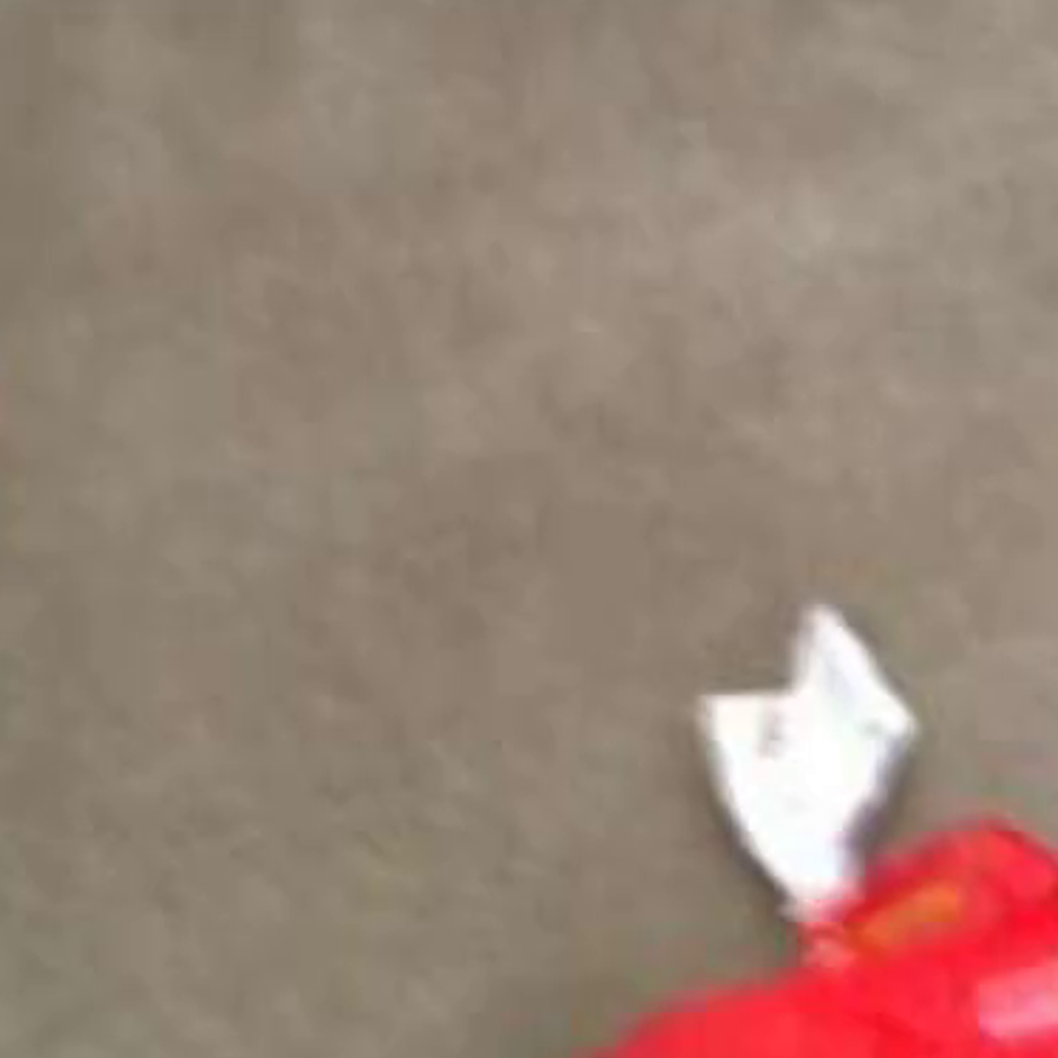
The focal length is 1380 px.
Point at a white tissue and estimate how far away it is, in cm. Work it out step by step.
Position in the image: (806, 758)
Endpoints: (732, 818), (900, 703)
Apparent size = √((900 − 732)² + (818 − 703)²) = 204 px
Actual size ≈ 7.6 cm
Distance from the camera = focal length × actual size / apparent size = 1380 × 7.6 / 204 = 51.4 cm
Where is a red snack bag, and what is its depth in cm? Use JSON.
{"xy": [988, 985], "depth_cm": 43.4}
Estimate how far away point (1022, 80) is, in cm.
71.4
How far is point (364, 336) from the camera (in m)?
0.689
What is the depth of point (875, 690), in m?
0.522
